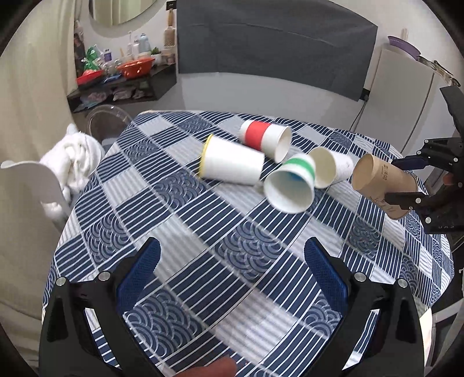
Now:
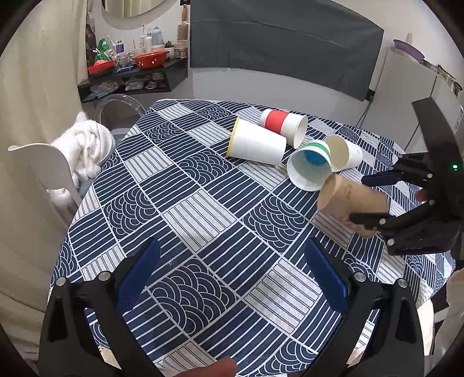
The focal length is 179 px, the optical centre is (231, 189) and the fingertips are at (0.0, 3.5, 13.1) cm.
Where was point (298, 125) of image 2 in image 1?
[279, 137]
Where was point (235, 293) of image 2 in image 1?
[202, 323]
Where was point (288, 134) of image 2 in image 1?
[269, 148]
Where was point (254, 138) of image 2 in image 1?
[228, 157]
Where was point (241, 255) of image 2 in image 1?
[209, 286]
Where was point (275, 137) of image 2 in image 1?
[251, 155]
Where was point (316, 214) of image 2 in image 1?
[296, 239]
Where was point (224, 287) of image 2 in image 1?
[191, 317]
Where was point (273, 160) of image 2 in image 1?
[250, 180]
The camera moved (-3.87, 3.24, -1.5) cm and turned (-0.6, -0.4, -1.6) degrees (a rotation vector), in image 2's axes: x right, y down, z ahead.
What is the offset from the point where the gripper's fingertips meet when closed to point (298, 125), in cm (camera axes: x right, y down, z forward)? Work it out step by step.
In image 1: (279, 137)
Lens distortion: too large to triangulate
Depth by eye ≈ 30.4 cm
Right of the camera ≈ 12.6 cm
Down from the camera ≈ -12.0 cm
From the fingertips = (right, down, depth) − fingertips = (12.6, -12.0, 30.4) − (0.0, 3.5, 13.1) = (12.6, -15.5, 17.3) cm
Would closing now pinch that exact spot? no
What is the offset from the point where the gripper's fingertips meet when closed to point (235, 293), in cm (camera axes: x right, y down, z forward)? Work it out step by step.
In image 1: (202, 323)
Lens distortion: too large to triangulate
Depth by eye ≈ 17.2 cm
Right of the camera ≈ 0.4 cm
Down from the camera ≈ 11.5 cm
From the fingertips = (right, down, depth) − fingertips = (0.4, 11.5, 17.2) − (0.0, 3.5, 13.1) = (0.4, 8.0, 4.1) cm
Would closing now pinch that exact spot? no
